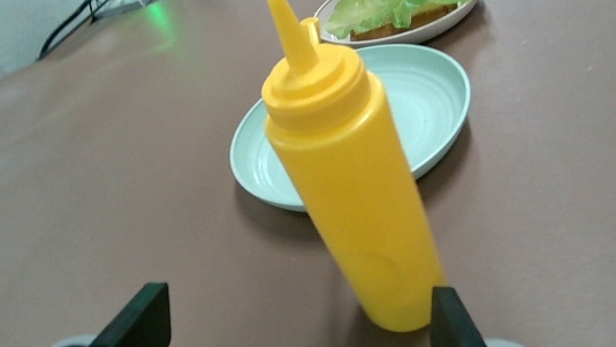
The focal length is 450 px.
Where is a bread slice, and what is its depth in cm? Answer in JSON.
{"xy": [430, 13], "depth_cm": 45.4}
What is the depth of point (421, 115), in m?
0.356
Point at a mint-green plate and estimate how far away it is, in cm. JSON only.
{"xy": [427, 84], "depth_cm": 38.1}
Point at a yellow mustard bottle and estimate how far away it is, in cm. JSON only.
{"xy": [329, 128], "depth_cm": 14.7}
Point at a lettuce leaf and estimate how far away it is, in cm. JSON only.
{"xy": [389, 1], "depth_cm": 46.3}
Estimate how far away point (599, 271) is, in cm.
22.0
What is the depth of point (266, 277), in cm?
28.7
